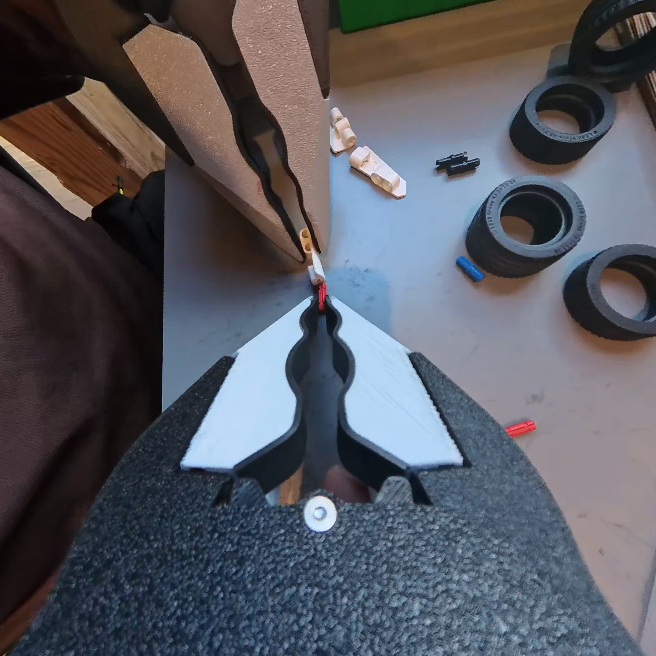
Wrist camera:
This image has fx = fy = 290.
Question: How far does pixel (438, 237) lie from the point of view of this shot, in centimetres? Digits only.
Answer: 15.7

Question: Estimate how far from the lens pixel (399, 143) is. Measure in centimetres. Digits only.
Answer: 17.3

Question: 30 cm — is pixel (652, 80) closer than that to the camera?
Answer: yes

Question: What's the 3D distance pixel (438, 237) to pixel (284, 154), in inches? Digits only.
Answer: 3.5

